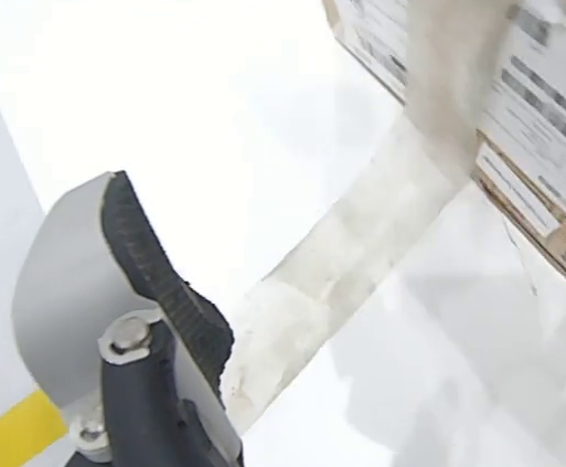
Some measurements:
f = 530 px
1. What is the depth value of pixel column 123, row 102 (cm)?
Roughly 34 centimetres.
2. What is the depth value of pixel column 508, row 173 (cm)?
Roughly 22 centimetres.
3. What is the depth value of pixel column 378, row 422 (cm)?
Roughly 25 centimetres.
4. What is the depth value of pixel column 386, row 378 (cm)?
Roughly 25 centimetres.
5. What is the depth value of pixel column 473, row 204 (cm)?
Roughly 26 centimetres.
